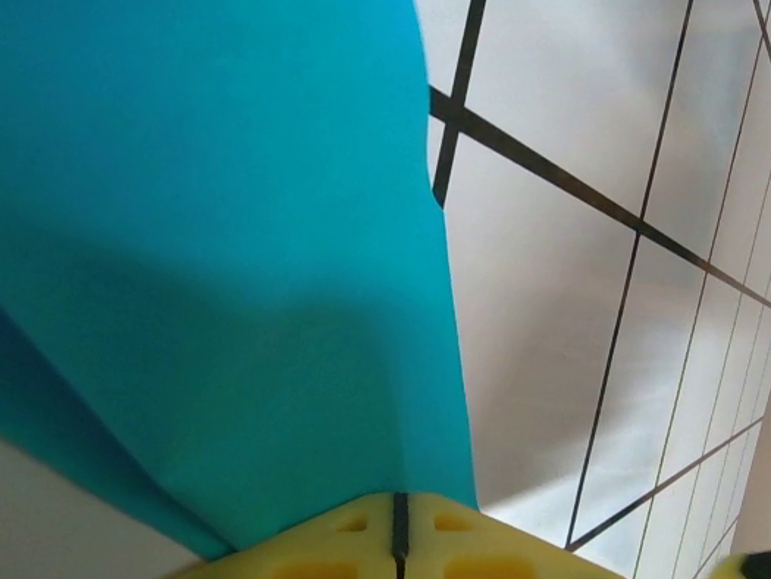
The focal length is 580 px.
If the end effector should aim straight at the paper located at column 188, row 219, what in-plane move is needed? Measure in m. 0.022 to the left, then 0.054 up
